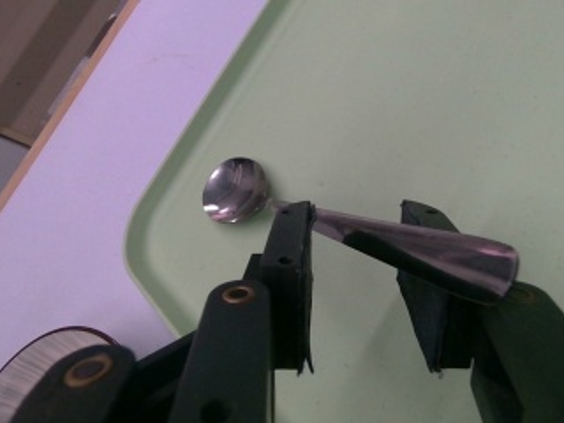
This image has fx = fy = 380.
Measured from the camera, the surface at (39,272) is 305 mm away.
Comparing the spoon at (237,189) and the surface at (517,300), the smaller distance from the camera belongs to the surface at (517,300).
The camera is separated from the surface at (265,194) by 190 mm.
